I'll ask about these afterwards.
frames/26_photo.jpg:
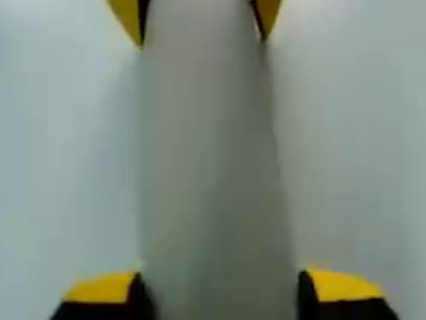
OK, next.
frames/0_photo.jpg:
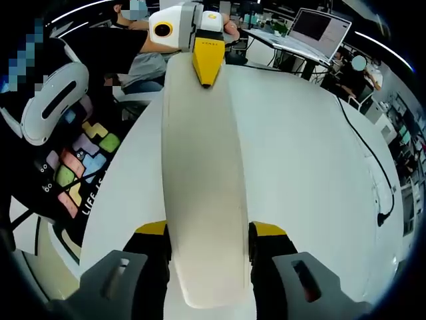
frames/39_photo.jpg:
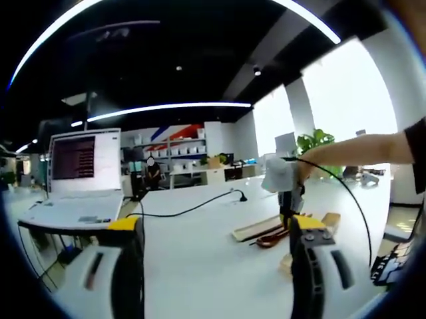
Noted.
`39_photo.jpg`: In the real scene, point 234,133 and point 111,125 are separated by 4796 millimetres, point to point.
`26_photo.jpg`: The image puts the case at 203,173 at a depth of 112 millimetres.
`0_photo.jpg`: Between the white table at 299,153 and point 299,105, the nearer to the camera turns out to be the white table at 299,153.
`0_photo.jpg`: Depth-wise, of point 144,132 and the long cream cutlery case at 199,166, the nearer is the long cream cutlery case at 199,166.
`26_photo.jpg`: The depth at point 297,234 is 131 millimetres.
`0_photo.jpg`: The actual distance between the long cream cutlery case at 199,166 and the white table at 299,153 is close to 192 millimetres.
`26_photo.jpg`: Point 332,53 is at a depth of 164 millimetres.
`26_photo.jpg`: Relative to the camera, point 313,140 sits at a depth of 146 millimetres.
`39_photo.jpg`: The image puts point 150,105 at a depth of 3317 millimetres.
